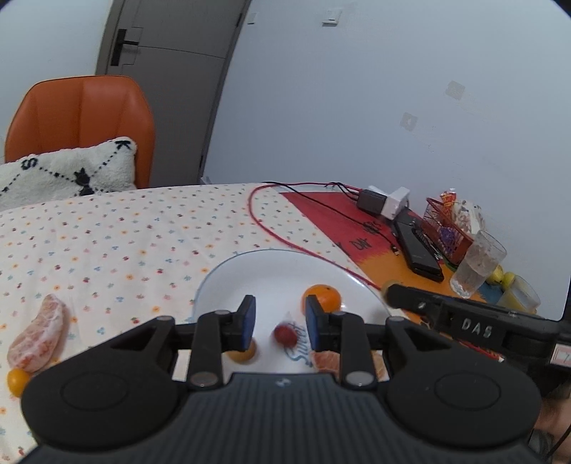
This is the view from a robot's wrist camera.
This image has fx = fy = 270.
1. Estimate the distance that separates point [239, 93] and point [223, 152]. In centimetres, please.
41 cm.
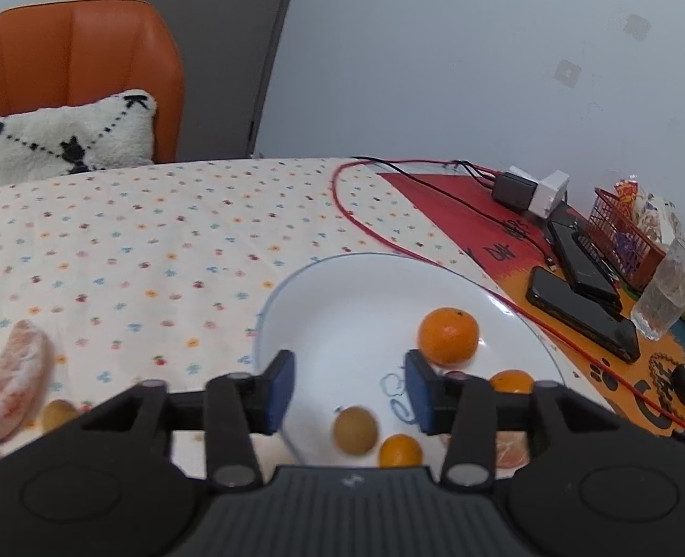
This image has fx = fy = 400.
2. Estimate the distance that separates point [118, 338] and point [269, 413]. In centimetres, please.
17 cm.
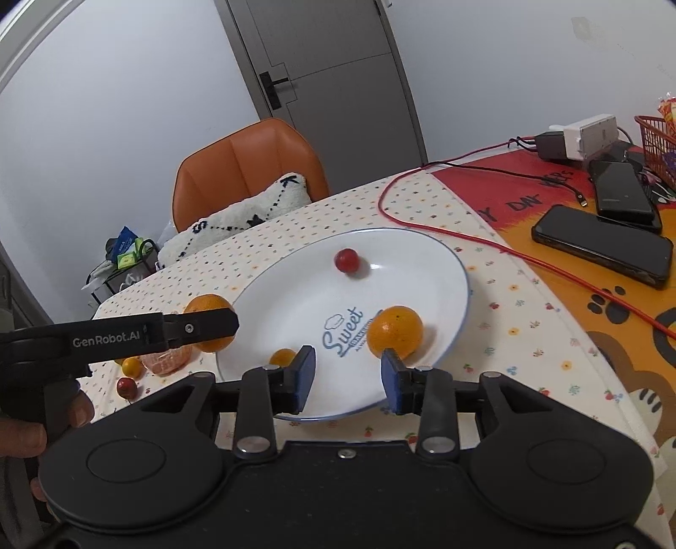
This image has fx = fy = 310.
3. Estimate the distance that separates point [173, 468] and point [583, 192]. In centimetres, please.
47 cm.
